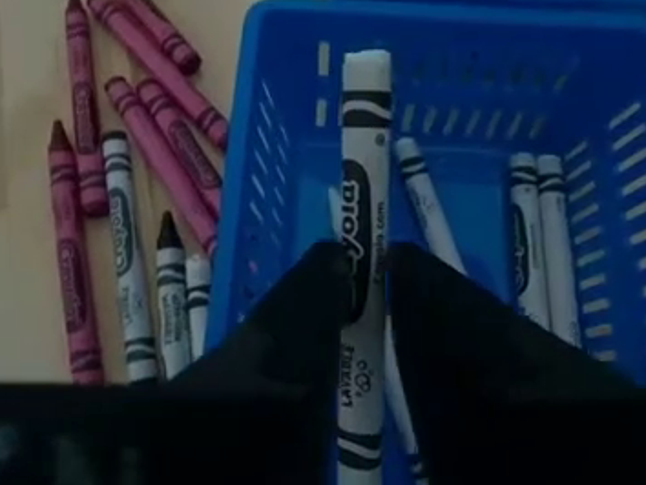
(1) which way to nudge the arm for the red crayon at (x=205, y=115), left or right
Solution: left
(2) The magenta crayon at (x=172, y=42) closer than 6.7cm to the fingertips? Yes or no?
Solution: no
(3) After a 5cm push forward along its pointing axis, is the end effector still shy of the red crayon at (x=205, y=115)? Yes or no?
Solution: yes
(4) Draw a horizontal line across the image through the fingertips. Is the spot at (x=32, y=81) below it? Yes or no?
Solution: no
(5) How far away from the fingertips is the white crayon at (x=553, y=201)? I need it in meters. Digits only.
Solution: 0.100
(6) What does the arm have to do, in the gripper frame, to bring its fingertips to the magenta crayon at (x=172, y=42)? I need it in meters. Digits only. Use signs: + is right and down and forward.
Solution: -0.062, -0.025, 0.118
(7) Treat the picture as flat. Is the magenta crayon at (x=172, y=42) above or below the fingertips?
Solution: above
